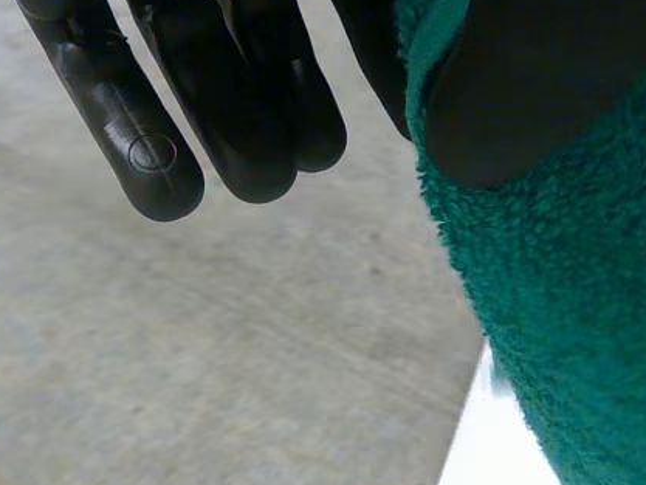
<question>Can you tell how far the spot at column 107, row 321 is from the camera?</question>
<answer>614 millimeters</answer>
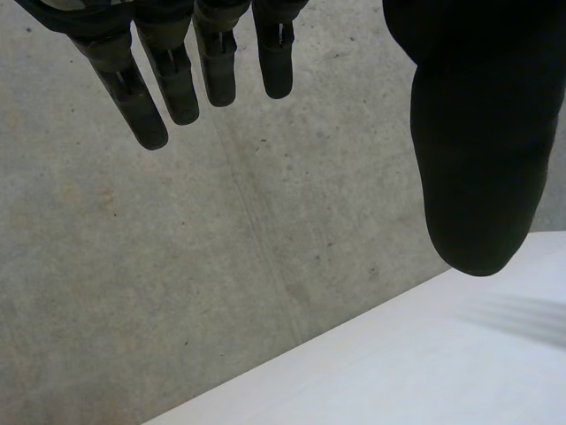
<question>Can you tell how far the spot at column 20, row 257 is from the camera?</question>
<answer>596 millimeters</answer>
